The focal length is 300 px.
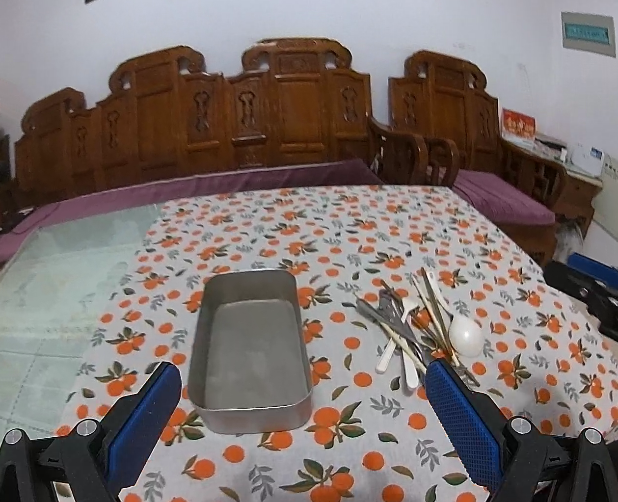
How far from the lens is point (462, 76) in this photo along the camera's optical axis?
131.3cm

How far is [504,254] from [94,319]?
797 millimetres

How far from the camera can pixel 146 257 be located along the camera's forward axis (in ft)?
1.770

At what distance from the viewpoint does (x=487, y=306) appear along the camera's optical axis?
16.60 inches

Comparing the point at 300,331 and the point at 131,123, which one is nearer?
the point at 300,331

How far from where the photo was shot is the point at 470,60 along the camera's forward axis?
4.231 feet

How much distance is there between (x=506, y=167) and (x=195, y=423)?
1800 mm

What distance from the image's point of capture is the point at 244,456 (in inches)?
9.44

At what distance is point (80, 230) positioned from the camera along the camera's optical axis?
2.206 feet

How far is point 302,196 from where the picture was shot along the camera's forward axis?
778 mm

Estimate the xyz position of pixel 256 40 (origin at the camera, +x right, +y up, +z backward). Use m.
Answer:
(-0.244, 1.028, -1.192)

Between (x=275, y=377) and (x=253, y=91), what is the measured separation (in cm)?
134.0

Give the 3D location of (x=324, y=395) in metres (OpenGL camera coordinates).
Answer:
(0.017, -0.158, -0.304)

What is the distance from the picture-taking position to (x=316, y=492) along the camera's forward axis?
209mm

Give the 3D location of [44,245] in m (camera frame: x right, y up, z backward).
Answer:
(-0.750, 0.037, -0.613)

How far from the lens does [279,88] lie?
4.230 ft

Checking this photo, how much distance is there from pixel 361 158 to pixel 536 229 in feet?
2.928

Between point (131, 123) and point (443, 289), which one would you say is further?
point (131, 123)

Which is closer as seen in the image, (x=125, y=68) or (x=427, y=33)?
(x=125, y=68)

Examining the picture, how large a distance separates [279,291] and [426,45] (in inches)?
62.31

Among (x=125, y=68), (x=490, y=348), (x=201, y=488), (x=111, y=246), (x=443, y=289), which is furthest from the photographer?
(x=125, y=68)

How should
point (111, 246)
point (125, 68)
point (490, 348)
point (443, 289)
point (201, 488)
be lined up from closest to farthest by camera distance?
point (201, 488) → point (490, 348) → point (443, 289) → point (111, 246) → point (125, 68)

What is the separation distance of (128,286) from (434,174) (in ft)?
3.478
